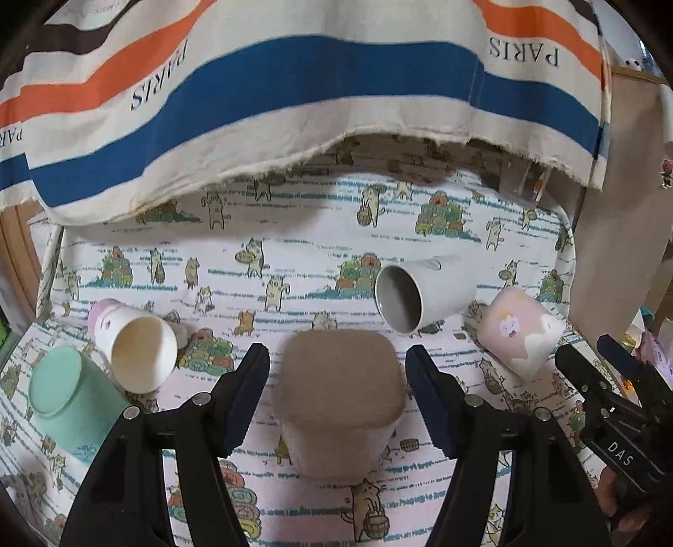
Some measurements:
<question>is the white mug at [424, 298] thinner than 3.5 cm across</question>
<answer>No.</answer>
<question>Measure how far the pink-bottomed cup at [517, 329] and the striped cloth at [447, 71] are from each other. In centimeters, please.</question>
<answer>27.0</answer>
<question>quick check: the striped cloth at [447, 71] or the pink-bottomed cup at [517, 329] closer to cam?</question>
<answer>striped cloth</answer>
